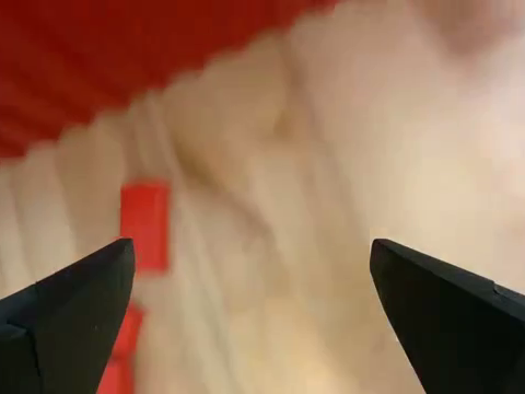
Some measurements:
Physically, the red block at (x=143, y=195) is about 5.9 cm in length.
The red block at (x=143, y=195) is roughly 3.1 cm across.
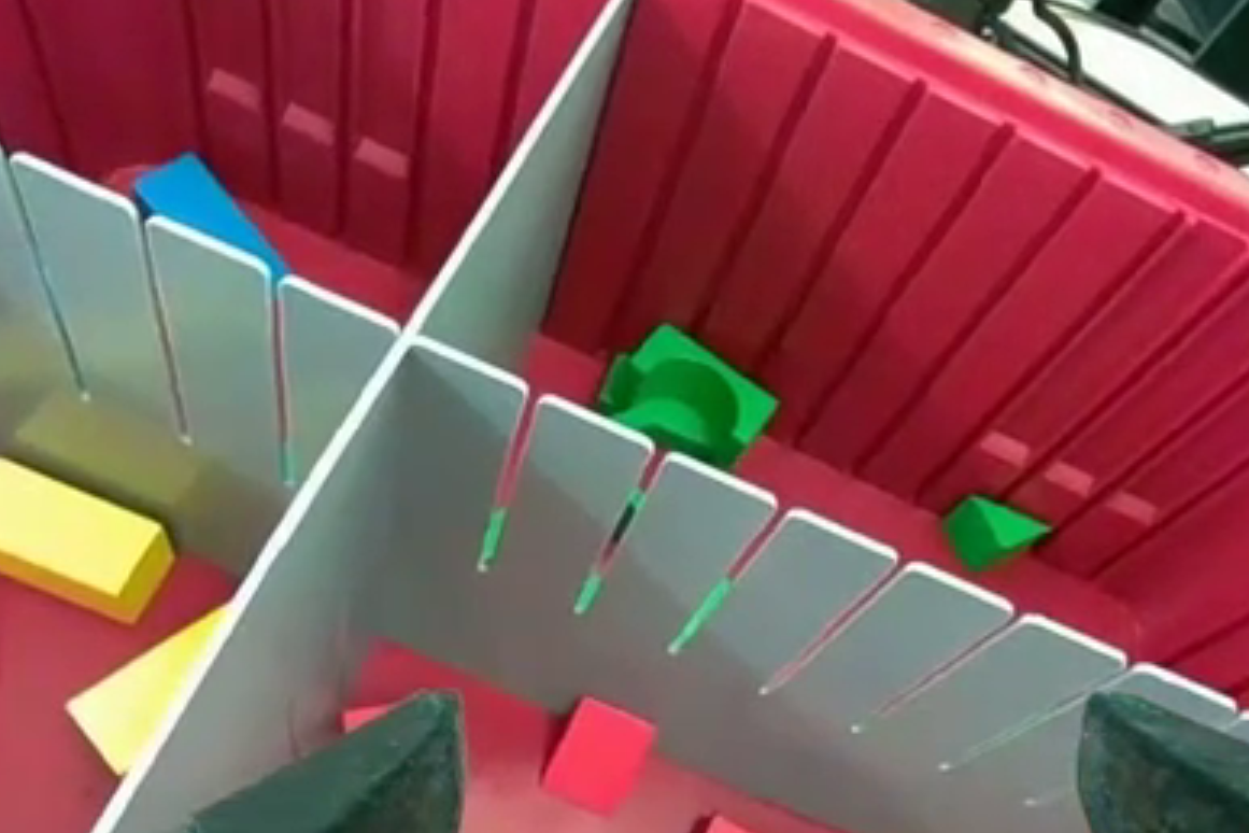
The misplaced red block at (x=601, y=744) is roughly 3.2 cm across.
